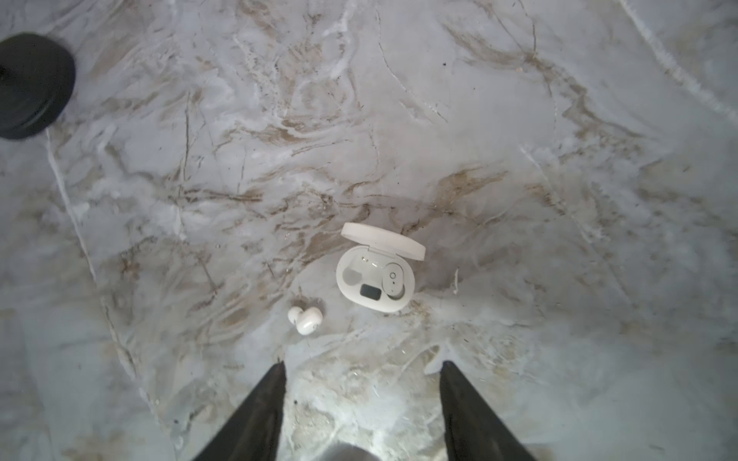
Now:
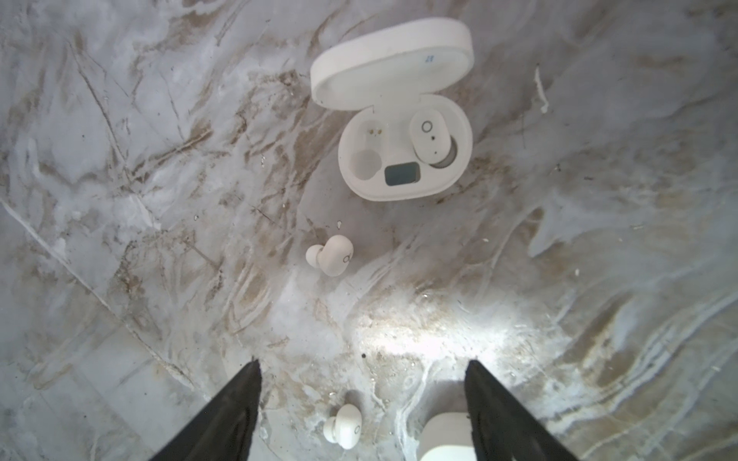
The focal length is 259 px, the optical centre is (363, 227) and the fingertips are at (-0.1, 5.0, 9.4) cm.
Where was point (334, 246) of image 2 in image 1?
[311, 314]
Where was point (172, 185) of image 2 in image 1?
[211, 216]
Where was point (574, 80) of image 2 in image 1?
[472, 284]
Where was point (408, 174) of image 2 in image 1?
[373, 294]
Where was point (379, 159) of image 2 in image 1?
[361, 277]
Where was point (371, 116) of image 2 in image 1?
[366, 251]
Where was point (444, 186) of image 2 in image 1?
[391, 310]
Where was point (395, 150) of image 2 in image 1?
[372, 277]
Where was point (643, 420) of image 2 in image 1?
out of view
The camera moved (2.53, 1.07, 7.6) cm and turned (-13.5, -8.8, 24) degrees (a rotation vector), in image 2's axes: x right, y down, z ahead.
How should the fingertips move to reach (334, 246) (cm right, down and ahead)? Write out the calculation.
In image 1: (311, 314)
Lens distortion: small, but non-square pixels can throw off triangulation
Depth: about 13.5 cm
Right of the camera = (x - centre x) * depth / focal length = (334 - 363) * 13.5 / 259 = -1.5 cm
Down from the camera = (y - centre y) * depth / focal length = (246 - 227) * 13.5 / 259 = 1.0 cm
From the fingertips = (right, down, depth) - fingertips = (-1.5, 1.0, 13.5) - (-0.1, 5.0, 9.4) = (-1.4, -4.0, 4.1) cm
Between the fingers? no
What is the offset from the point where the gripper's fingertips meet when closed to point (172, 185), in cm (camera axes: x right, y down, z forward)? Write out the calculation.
In image 1: (211, 216)
Lens distortion: small
Corrected for the turn = (211, 216) rotated by (13.5, 8.8, -24) degrees = (254, 210)
Shift in x = 254 - 172 = 82 px
Pixels from centre = 254 - 363 = -109 px
Depth = (focal length * move right - pixels from centre * move ahead) / shift = (259 * 2.53 - (-109) * 7.6) / 82 = (655.27 - (-828.4)) / 82 = 1483.67 / 82 = 18.1 cm
Right of the camera: about -13.4 cm
Down from the camera: about -2.7 cm
From the fingertips = (right, down, depth) - fingertips = (-13.4, -2.7, 18.1) - (-0.1, 5.0, 9.4) = (-13.3, -7.7, 8.7) cm
Between the fingers? no
